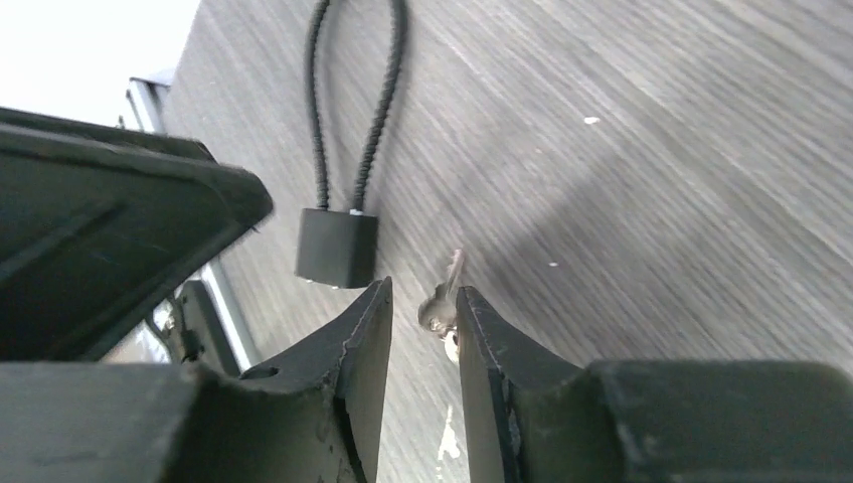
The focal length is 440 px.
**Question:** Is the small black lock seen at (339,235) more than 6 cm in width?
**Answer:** no

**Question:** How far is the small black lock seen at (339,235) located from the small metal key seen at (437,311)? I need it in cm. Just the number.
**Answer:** 5

